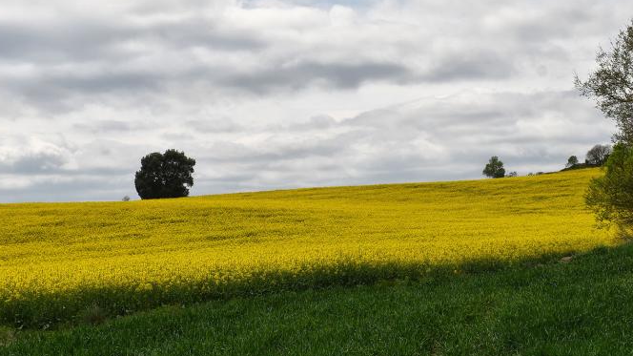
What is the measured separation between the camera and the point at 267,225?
33.3 meters

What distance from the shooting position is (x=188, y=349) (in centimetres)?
916

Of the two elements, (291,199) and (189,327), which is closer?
(189,327)

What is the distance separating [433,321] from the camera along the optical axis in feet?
32.8

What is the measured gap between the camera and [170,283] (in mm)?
16798

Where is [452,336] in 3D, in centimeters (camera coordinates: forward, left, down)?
(888, -202, 236)

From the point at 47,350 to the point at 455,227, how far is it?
26.0 metres

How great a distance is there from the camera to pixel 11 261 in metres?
24.3

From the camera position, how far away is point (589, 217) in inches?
1539

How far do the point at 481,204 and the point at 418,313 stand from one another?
38.5m

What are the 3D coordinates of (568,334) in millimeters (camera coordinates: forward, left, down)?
(8201, -3484, 2159)

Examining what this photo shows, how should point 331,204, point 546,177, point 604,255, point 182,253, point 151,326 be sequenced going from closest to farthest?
point 151,326
point 604,255
point 182,253
point 331,204
point 546,177

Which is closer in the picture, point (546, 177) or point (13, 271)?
point (13, 271)

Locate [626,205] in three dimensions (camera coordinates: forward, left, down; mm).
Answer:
(27877, -14689, 1310)

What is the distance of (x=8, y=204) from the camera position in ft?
151

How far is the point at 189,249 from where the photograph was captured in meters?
26.9

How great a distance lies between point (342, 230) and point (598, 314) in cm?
2313

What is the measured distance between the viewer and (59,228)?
33.4 meters

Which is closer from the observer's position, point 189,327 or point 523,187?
point 189,327

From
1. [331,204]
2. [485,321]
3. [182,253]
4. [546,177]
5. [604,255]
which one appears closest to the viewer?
[485,321]

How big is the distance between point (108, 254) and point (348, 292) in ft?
46.6

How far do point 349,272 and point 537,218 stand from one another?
80.6 feet

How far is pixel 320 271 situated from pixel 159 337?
28.4 feet
